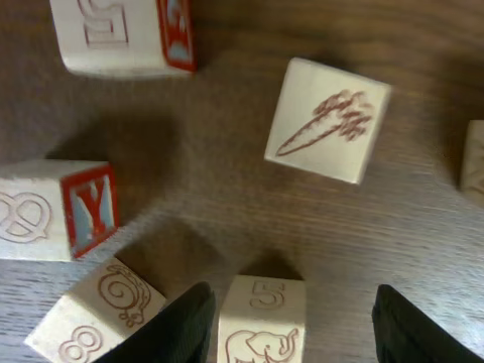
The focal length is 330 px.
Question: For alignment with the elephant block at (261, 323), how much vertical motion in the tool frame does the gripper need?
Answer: Down by 0.8 in.

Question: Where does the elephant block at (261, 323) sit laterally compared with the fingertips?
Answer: Left by 0.4 in.

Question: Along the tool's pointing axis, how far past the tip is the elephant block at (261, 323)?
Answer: About 0.4 in.

